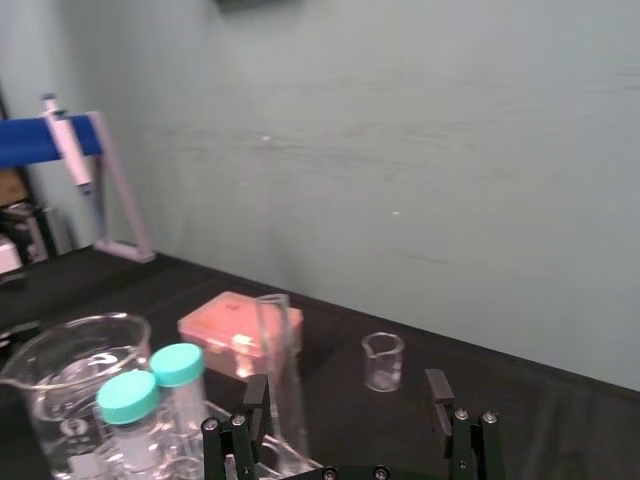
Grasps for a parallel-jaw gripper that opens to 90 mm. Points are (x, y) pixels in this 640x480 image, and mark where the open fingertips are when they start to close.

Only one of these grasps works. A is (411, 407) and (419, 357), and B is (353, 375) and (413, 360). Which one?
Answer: B

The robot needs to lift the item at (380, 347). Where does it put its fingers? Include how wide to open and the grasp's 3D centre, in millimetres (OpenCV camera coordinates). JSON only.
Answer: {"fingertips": [[353, 365], [412, 368]], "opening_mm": 61, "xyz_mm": [62, 128, 417]}

